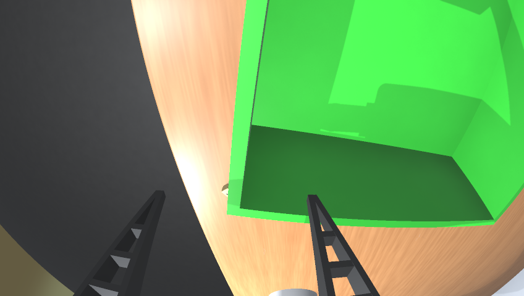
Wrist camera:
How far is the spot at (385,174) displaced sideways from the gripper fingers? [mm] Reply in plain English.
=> The left/right displacement of the spot at (385,174) relative to the tool tip is 101mm right.
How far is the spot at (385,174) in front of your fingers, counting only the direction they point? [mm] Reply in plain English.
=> Projected onto the approach axis, the distance from the fingertips to the spot at (385,174) comes to 42mm.
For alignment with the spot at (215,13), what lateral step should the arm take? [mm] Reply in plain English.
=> Taken left-right from the claw, the spot at (215,13) is located 17mm left.
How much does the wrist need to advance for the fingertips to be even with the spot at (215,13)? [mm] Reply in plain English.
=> The approach depth from the fingertips to the spot at (215,13) is about 90mm.
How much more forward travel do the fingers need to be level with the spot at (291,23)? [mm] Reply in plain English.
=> To be level with the spot at (291,23), the gripper must still advance 85mm.
